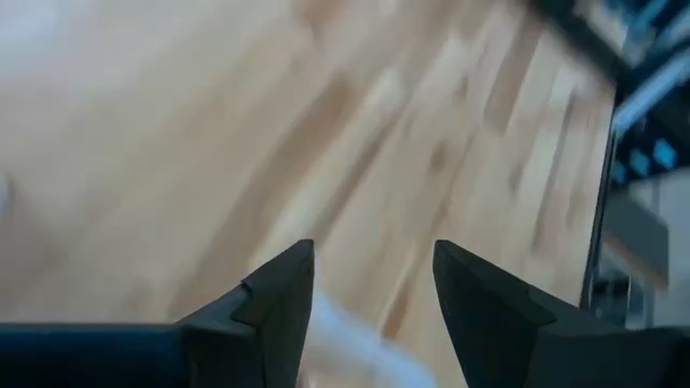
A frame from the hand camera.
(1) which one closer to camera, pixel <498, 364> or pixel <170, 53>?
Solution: Pixel <498, 364>.
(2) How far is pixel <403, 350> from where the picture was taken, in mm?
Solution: 320 mm.
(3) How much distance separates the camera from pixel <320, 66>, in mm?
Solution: 378 mm.
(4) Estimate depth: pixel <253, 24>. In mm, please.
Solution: 359 mm.
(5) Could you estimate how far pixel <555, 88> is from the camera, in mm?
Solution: 553 mm.
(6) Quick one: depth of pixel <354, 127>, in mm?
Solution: 371 mm.
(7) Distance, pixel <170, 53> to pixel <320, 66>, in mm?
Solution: 146 mm.
